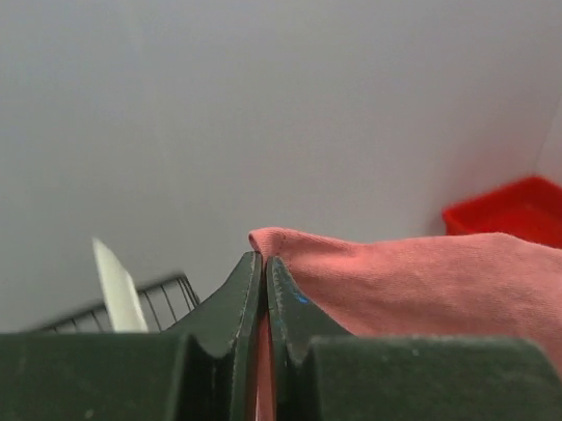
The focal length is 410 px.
- Which has the lower depth value, the surface at (209,268) or the surface at (541,130)? Answer in JSON.
- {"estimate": "surface at (209,268)"}
- Which has the lower depth value, the surface at (184,61) or the surface at (376,84)? Answer in JSON.
- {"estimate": "surface at (184,61)"}
- Can you tell how far the surface at (458,231) is from the camera? Give it in cm. Answer in JSON.
- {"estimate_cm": 86.6}
- In this picture, how far from the camera is the surface at (387,234)? Give it in cm. Answer in JSON.
- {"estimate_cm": 86.5}
